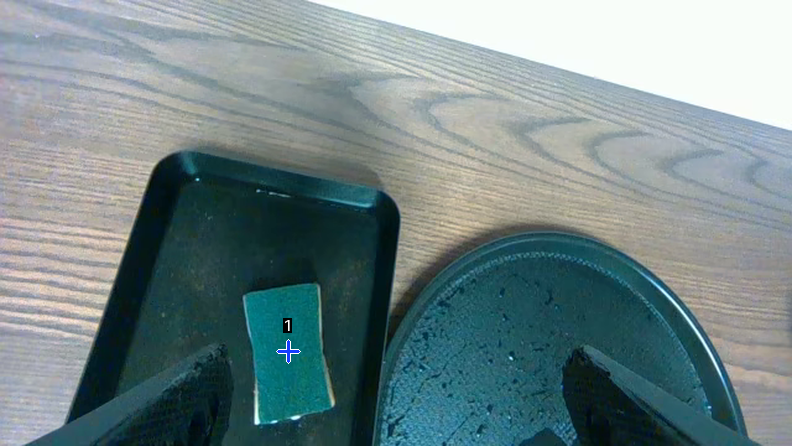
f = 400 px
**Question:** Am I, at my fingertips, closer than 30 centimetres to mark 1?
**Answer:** Yes

